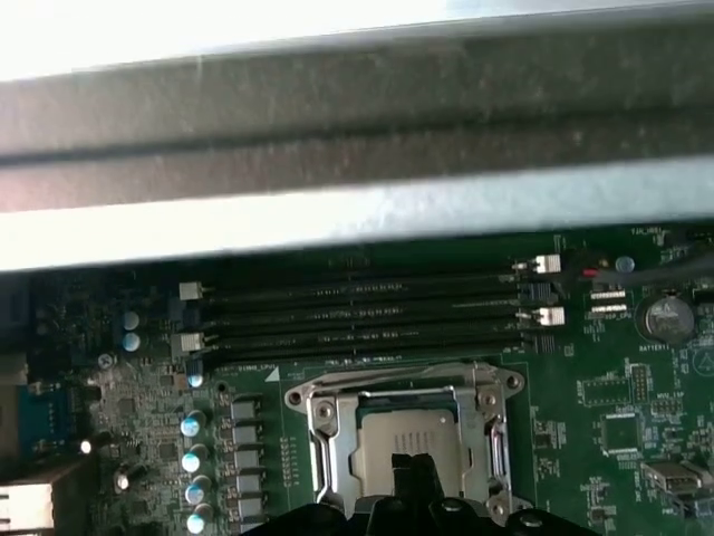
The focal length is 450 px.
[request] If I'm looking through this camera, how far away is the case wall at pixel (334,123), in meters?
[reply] 0.041
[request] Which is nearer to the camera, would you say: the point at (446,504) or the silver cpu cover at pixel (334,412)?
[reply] point at (446,504)
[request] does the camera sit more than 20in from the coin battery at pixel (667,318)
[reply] no
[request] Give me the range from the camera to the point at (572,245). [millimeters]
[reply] 189
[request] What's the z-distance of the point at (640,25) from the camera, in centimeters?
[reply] 4.0
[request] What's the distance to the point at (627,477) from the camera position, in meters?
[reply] 0.189
